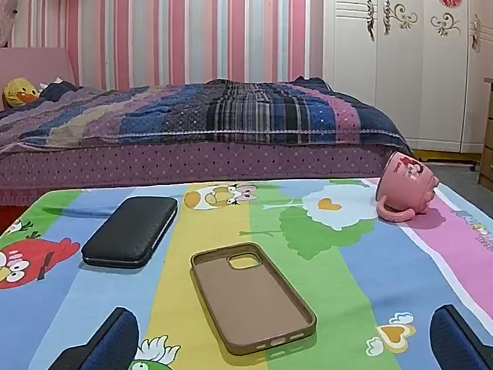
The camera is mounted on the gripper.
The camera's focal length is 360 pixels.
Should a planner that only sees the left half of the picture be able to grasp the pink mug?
No

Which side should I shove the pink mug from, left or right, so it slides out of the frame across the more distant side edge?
Right

